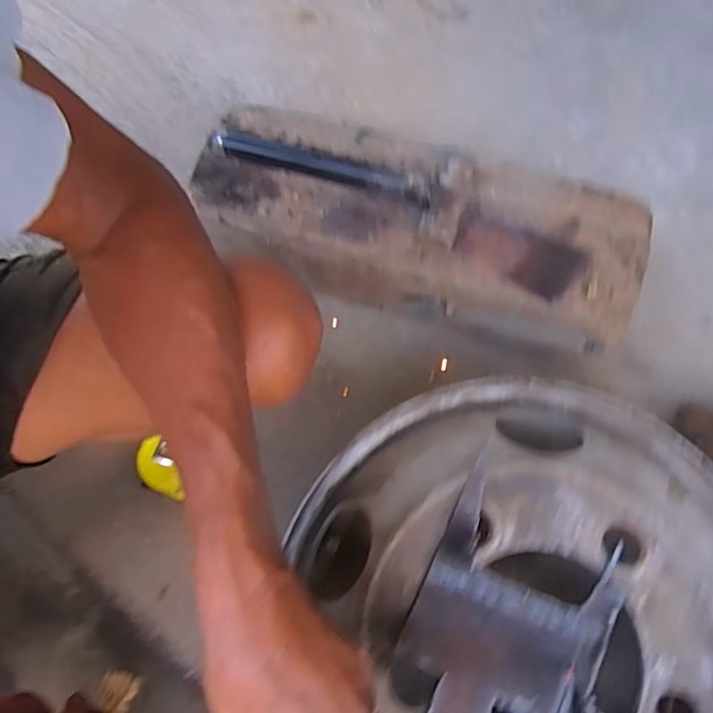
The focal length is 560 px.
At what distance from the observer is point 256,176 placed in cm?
61.1

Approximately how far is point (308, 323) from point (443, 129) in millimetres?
575

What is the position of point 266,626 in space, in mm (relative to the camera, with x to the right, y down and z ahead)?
(-44, 132, 274)

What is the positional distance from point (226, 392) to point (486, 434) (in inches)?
10.33

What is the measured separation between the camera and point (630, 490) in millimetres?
460

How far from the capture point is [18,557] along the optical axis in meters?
0.623

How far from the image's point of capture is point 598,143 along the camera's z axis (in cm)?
81.2

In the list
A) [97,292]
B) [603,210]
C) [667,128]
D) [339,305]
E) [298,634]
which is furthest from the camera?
[667,128]

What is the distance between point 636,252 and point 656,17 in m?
0.494

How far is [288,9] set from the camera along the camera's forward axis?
85.1cm

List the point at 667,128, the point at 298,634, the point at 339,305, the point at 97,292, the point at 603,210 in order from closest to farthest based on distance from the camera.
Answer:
the point at 298,634 → the point at 97,292 → the point at 603,210 → the point at 339,305 → the point at 667,128

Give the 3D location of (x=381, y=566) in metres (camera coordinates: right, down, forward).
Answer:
(0.020, 0.167, 0.446)

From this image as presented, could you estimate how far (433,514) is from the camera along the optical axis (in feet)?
1.508

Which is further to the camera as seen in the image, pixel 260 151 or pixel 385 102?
pixel 385 102

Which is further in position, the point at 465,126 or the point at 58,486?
the point at 465,126

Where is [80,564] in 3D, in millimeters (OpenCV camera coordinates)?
(-308, 233, 628)

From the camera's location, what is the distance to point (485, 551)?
1.456ft

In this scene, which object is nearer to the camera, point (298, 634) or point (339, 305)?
point (298, 634)

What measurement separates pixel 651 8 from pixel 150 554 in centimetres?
102.2

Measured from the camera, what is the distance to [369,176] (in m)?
0.586

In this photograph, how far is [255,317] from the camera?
37.8 centimetres

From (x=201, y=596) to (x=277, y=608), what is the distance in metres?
0.038

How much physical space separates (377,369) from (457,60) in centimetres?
50.8
